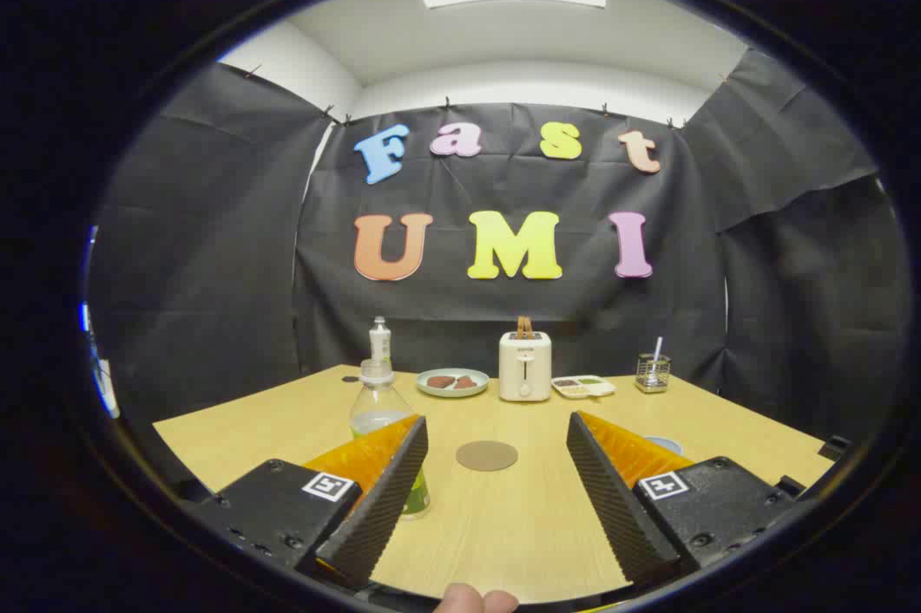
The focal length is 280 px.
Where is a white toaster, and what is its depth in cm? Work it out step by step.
Location: (526, 365)
Opposite edges: (499, 365), (550, 365)
Size in pixels = 550 - 499 = 51 px
True size ≈ 11.6 cm
Distance = focal length × true size / size in pixels = 280 × 11.6 / 51 = 63.7 cm
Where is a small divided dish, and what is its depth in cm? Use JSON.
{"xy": [584, 387], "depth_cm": 66.5}
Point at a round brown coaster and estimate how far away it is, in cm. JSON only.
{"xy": [487, 456], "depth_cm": 36.0}
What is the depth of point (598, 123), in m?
0.971
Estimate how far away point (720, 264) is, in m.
0.901
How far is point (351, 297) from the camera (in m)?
0.914
